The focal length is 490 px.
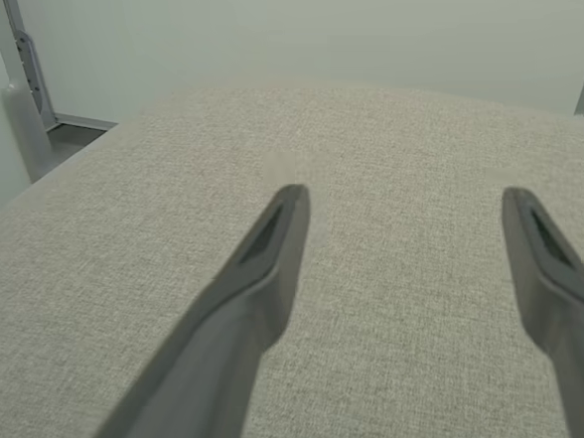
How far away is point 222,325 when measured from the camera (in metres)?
0.079

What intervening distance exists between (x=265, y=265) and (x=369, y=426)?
142 millimetres

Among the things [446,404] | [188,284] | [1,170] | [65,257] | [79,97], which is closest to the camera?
[446,404]

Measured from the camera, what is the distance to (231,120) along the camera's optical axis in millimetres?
411

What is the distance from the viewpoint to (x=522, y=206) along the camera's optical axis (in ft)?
0.298

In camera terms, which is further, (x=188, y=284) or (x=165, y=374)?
(x=188, y=284)

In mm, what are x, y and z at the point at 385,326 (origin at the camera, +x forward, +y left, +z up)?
(235, -45, -52)

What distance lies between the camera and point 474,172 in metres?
0.328

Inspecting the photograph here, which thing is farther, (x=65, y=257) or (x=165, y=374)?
(x=65, y=257)

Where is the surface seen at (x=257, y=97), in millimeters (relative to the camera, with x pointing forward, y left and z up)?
(448, 30, 111)

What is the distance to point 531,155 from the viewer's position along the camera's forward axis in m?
0.344

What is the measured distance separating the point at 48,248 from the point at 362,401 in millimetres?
199

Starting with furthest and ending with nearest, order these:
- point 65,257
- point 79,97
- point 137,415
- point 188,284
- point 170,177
point 79,97, point 170,177, point 65,257, point 188,284, point 137,415

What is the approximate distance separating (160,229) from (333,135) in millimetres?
147

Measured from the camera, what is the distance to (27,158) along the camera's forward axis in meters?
0.816

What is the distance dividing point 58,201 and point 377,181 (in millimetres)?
207

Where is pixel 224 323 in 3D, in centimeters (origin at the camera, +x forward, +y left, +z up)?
(7.9, 1.0, -1.6)

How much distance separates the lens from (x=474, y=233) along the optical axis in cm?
27.7

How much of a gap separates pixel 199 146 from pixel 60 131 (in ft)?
2.602

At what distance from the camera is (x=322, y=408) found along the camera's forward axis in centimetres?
21.0

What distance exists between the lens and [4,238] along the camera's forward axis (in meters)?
0.319

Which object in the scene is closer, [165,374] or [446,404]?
[165,374]

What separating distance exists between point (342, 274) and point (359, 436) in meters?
0.085
